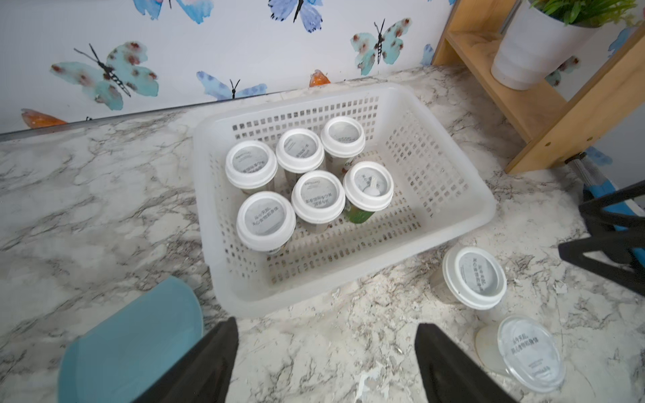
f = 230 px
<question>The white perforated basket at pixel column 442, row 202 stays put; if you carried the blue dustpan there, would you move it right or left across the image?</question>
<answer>right</answer>
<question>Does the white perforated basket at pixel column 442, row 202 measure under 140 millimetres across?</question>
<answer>no</answer>
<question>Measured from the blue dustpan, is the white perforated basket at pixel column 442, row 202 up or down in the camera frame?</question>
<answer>up</answer>
